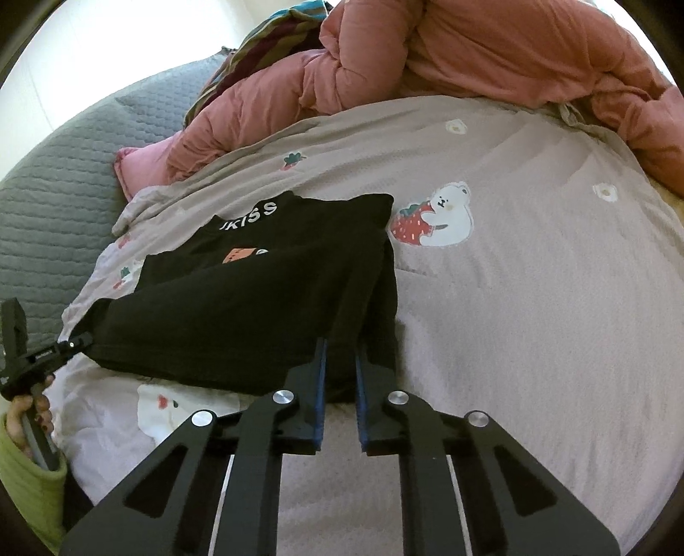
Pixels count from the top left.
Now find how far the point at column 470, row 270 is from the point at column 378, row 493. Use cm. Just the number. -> 16.1
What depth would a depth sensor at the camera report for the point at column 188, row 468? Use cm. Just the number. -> 4.4
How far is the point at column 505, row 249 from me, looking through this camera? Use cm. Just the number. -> 17.8
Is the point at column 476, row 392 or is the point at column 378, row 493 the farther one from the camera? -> point at column 476, row 392
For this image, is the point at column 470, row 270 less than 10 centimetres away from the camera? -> No
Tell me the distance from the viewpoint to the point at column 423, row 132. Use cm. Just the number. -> 34.5
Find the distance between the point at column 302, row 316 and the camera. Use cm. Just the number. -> 15.6
